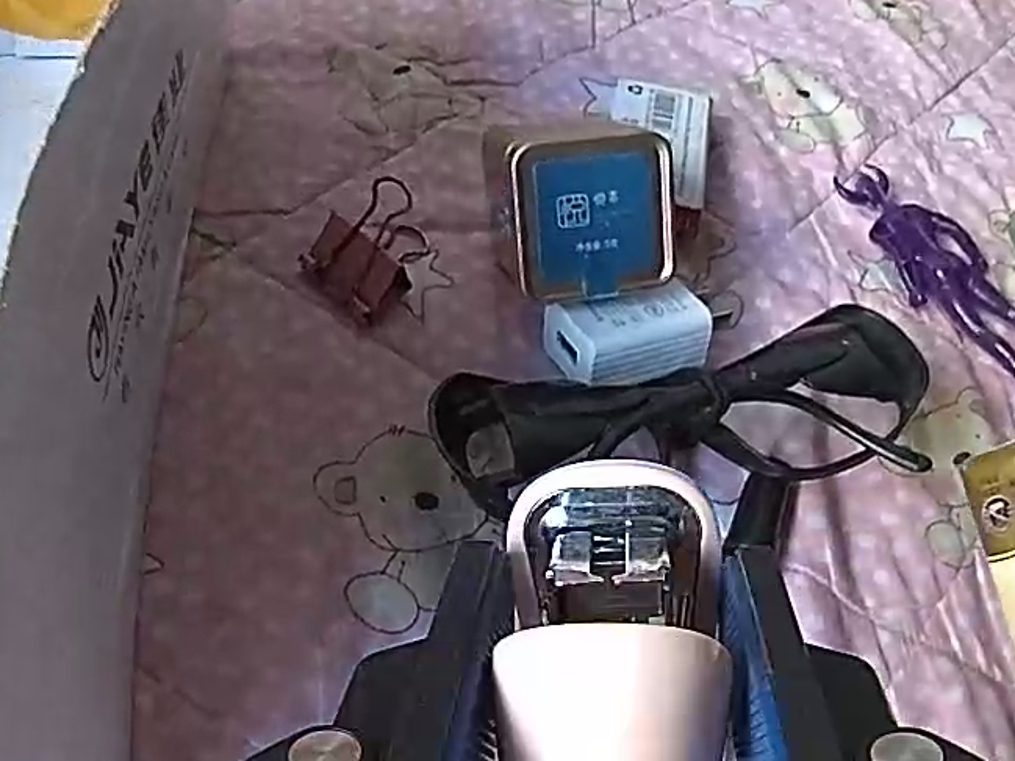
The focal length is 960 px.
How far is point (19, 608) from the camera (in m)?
0.129
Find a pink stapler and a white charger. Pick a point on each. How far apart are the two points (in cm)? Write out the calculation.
Pink stapler: pixel (604, 641), depth ~ 9.2 cm
White charger: pixel (626, 341), depth ~ 28.1 cm
Offset across the image ~ 2.7 cm
Depth offset = 28.1 - 9.2 = 18.9 cm
Distance = sqrt(offset across the image**2 + depth offset**2) = sqrt(2.7**2 + 18.9**2) = 19.1 cm
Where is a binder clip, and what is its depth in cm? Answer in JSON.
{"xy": [351, 264], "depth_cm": 29.4}
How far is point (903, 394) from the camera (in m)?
0.278
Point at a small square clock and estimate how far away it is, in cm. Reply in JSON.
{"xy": [591, 214], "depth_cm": 27.5}
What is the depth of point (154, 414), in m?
0.242
